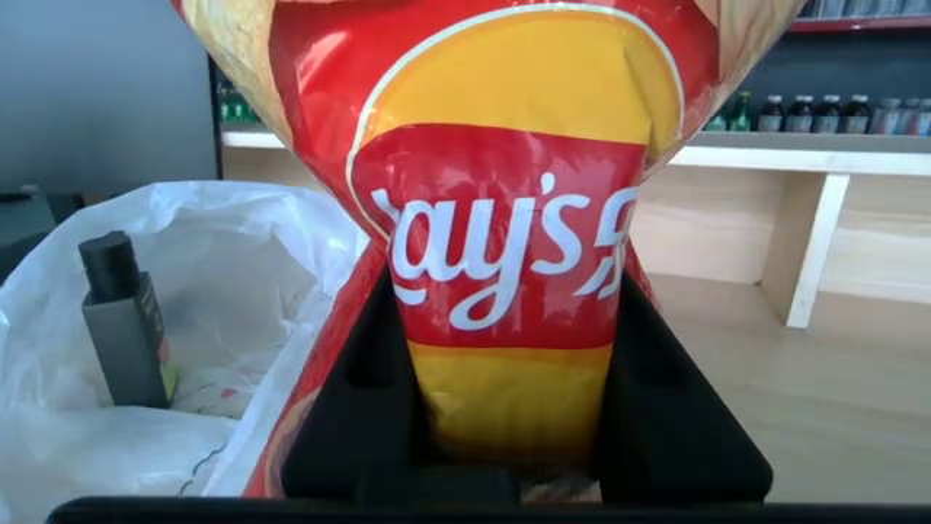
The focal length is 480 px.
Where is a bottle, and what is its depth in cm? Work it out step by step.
Location: (125, 328)
Endpoints: (102, 237), (146, 406)
Apparent span = √((146 - 102)² + (406 - 237)²) = 175 px
True span ≈ 13.8 cm
Depth = focal length · true span / apparent span = 480 · 13.8 / 175 = 37.9 cm
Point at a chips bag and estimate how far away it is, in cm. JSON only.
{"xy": [508, 277], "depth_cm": 6.8}
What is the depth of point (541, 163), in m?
0.064
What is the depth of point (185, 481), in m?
0.306
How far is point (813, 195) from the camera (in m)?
0.457
